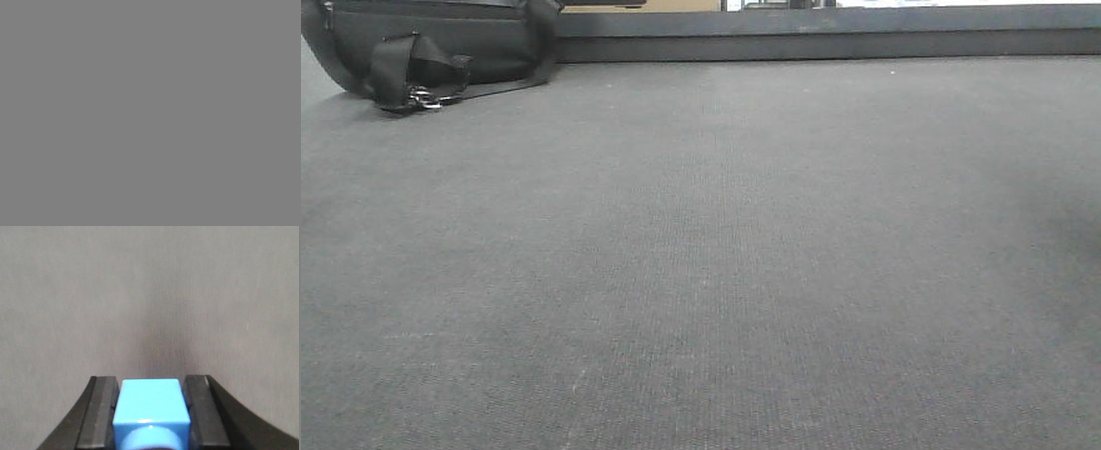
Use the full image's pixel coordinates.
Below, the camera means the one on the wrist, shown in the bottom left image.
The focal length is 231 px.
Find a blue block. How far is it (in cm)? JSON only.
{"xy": [149, 403], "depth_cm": 9.1}
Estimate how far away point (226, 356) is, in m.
0.32
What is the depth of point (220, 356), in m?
0.32
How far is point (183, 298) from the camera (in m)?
0.38
